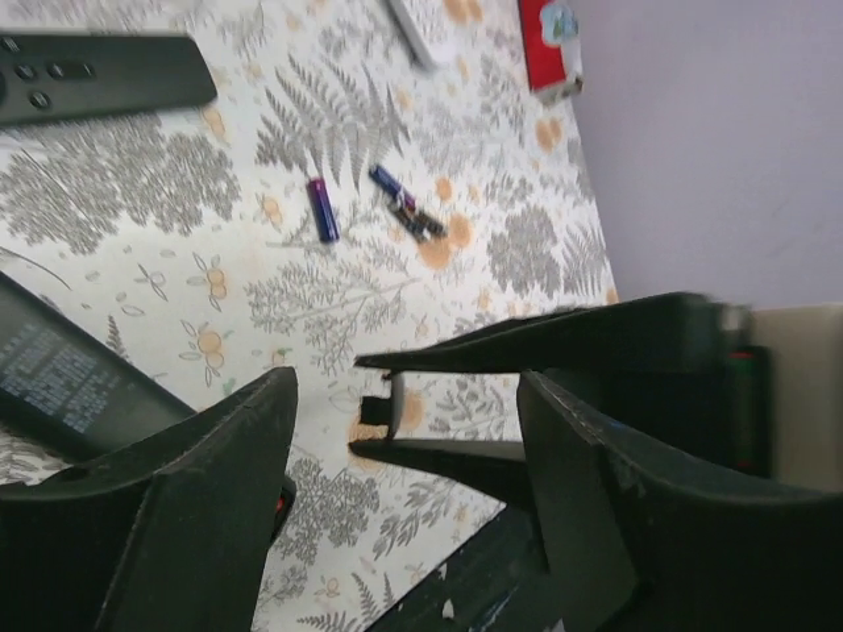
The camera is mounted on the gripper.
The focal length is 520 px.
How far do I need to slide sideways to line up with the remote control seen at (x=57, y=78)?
left: 158 millimetres
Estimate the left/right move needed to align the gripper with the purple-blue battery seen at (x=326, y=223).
left: 56 millimetres
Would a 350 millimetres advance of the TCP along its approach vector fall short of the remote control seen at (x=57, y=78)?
no
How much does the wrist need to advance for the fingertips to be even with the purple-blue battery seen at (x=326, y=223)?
183 millimetres
